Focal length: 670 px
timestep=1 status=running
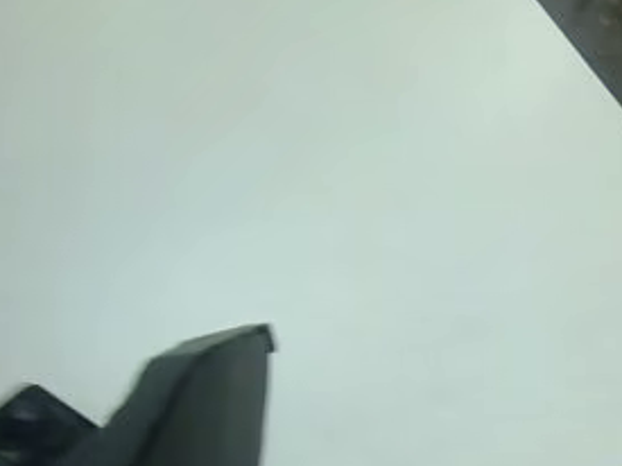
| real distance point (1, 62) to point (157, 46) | 81 millimeters |
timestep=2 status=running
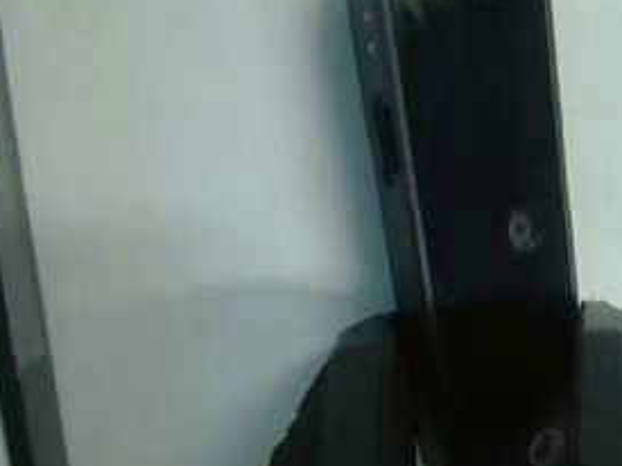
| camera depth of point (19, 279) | 88 millimeters |
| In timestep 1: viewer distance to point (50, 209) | 327 millimeters |
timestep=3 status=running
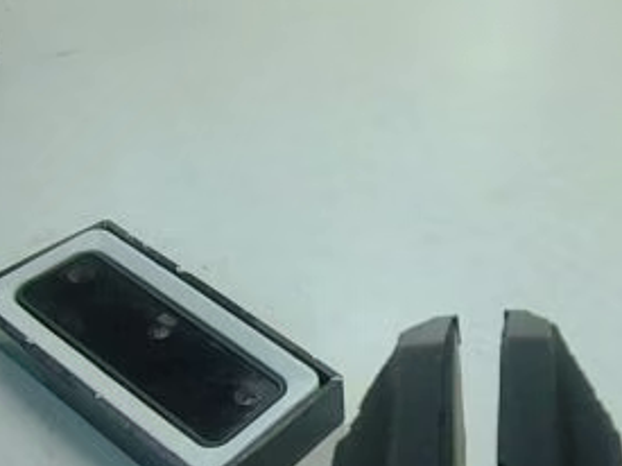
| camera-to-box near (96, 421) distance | 206 millimeters |
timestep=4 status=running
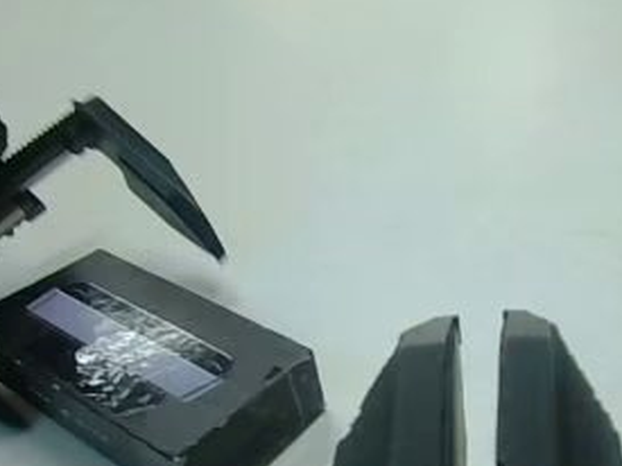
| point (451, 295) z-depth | 261 millimeters |
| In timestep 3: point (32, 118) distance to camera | 353 millimeters |
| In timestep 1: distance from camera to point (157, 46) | 426 millimeters |
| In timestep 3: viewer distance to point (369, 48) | 419 millimeters |
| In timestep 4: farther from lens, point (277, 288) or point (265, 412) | point (277, 288) |
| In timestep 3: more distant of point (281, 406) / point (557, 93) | point (557, 93) |
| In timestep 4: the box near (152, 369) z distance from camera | 223 millimeters |
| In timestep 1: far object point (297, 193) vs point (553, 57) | point (553, 57) |
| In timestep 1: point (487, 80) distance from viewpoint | 529 millimeters |
